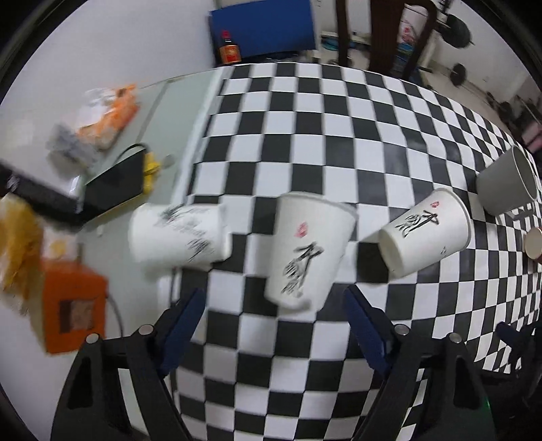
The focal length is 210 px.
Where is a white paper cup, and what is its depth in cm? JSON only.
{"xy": [313, 227], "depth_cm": 15.5}
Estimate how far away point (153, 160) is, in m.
0.252
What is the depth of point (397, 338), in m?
0.064
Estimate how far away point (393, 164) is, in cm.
22.1
